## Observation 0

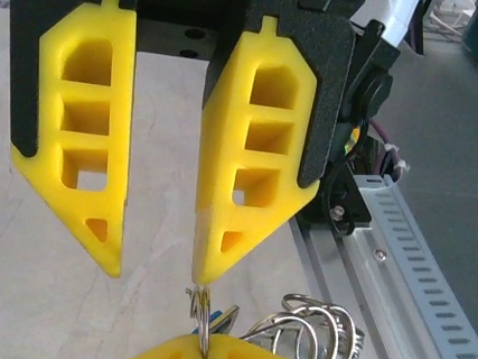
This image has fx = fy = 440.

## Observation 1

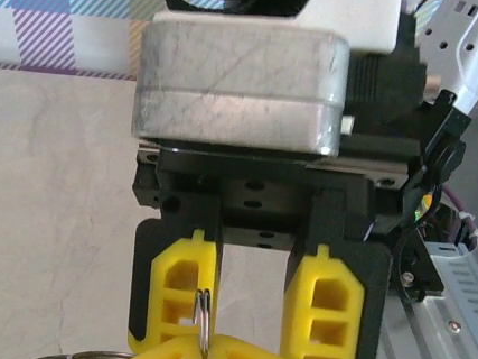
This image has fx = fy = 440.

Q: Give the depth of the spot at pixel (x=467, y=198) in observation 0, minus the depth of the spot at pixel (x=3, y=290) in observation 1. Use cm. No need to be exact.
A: 14 cm.
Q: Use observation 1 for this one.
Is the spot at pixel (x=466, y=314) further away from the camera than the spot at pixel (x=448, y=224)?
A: No.
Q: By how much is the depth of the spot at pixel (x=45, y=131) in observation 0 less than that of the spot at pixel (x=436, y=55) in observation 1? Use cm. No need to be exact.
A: 26 cm.
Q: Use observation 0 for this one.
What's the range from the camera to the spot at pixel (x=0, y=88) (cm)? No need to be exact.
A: 45 cm.
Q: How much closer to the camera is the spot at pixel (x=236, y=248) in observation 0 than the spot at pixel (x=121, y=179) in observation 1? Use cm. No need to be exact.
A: 36 cm.
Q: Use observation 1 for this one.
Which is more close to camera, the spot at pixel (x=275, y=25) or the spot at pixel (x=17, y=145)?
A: The spot at pixel (x=275, y=25).
